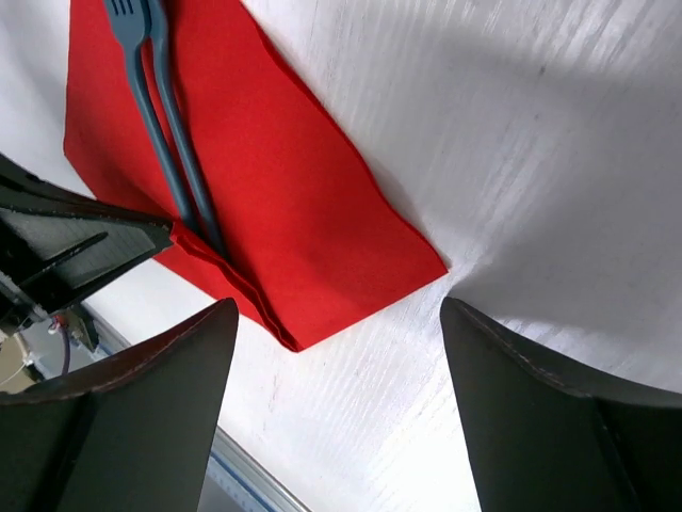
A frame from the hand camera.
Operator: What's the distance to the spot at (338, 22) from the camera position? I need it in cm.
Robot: Around 12.9 cm.
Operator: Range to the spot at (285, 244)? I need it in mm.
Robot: Depth: 191 mm.
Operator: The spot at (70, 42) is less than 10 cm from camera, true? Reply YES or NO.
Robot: NO
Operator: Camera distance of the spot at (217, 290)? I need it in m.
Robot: 0.243 m or so.
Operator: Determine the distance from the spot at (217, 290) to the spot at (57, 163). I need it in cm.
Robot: 18.1 cm
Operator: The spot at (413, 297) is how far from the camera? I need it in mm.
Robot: Approximately 164 mm.
